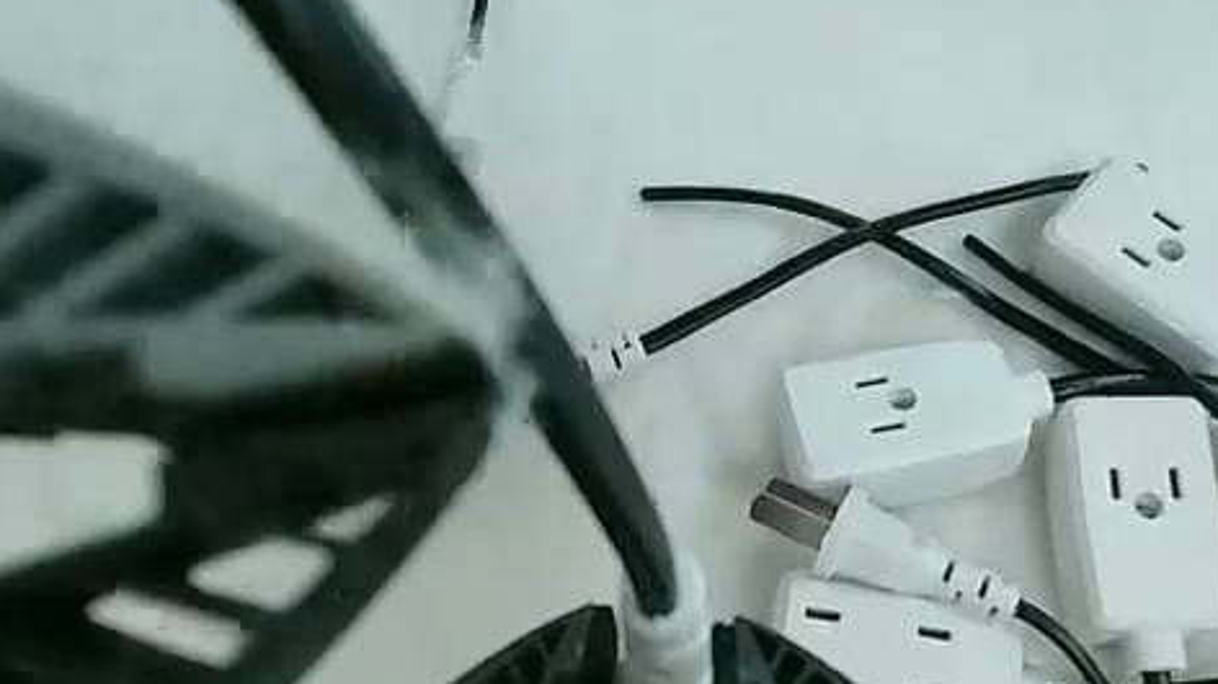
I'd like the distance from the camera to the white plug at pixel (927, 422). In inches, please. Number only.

9.5

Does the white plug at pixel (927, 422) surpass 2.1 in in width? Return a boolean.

false

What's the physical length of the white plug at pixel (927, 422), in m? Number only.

0.059

